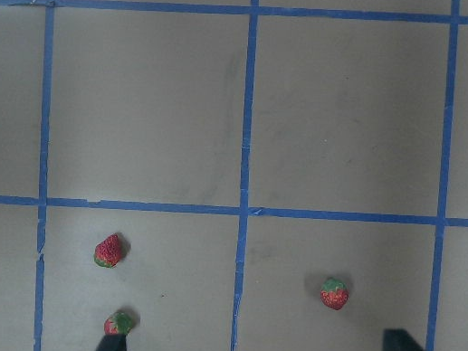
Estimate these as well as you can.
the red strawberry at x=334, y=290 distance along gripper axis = 31.4 cm
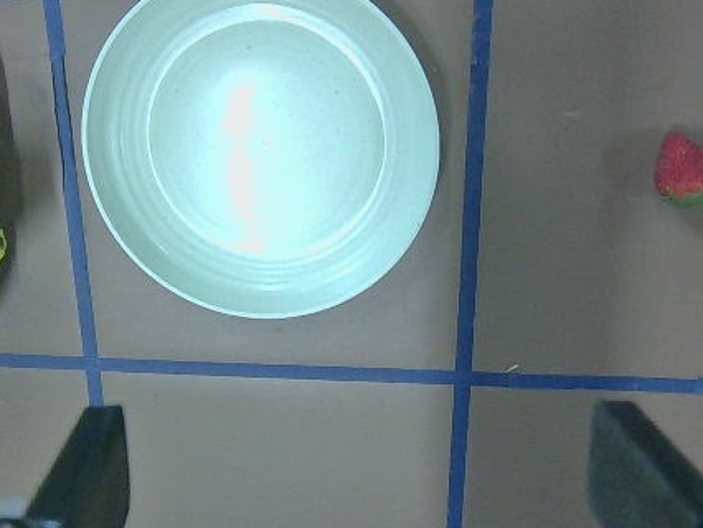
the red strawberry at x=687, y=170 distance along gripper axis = 25.0 cm
